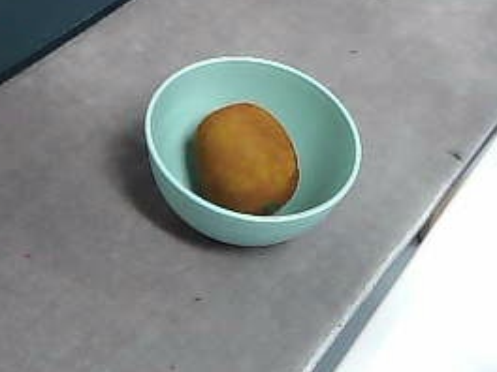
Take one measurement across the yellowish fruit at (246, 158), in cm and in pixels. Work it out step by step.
True span ≈ 5.8 cm
Edges: (192, 158), (296, 158)
Span in pixels = 296 - 192 = 104 px
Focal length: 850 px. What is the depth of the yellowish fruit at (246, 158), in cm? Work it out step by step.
Distance = focal length × true span / span in pixels = 850 × 5.8 / 104 = 47.4 cm
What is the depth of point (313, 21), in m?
0.629
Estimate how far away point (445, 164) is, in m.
0.550
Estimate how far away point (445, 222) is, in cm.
51.4
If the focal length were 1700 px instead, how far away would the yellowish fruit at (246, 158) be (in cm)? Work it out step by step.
Distance = focal length × true span / span in pixels = 1700 × 5.8 / 104 = 94.8 cm
